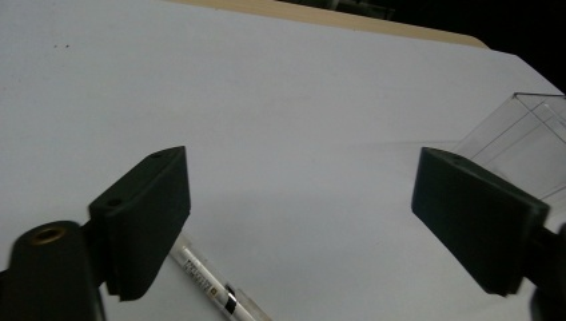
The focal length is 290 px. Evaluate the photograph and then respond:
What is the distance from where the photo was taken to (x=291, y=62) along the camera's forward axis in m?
0.323

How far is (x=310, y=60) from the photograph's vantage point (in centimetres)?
33.7

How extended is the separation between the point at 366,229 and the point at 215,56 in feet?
0.707

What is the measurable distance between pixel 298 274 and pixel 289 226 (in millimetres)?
32

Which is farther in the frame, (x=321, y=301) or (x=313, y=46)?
(x=313, y=46)

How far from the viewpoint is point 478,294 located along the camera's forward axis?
8.24 inches

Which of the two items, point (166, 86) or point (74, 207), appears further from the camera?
point (166, 86)

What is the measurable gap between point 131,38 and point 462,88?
0.421 metres

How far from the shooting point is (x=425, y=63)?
1.393 feet

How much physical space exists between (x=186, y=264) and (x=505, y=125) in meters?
0.231

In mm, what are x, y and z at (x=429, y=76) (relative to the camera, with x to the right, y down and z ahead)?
(202, -116, 400)

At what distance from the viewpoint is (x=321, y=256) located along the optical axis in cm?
19.3

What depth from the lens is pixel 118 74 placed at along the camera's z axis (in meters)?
0.238

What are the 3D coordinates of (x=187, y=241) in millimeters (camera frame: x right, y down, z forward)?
(-56, 47, 168)

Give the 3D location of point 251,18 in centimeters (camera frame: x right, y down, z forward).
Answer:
(-3.9, -17.7, 35.8)

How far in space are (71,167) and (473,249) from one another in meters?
0.212

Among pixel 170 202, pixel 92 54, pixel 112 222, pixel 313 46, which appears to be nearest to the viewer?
pixel 112 222

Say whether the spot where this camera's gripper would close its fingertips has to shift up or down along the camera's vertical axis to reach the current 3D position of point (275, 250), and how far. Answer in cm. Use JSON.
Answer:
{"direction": "down", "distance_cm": 5.6}

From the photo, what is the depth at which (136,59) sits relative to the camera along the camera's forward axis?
0.255 meters

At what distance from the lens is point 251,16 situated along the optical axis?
36.1cm

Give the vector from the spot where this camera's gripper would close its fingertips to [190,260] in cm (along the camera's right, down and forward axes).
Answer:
(-6.2, 5.4, 5.1)

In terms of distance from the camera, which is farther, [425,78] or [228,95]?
[425,78]

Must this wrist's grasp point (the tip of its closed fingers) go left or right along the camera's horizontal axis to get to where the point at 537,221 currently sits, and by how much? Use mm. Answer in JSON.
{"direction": "right", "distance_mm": 50}

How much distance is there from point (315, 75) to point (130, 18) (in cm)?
19.8

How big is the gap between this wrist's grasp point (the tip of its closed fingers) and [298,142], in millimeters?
140

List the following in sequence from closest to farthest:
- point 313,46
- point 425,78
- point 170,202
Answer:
1. point 170,202
2. point 313,46
3. point 425,78

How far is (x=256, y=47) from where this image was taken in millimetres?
322
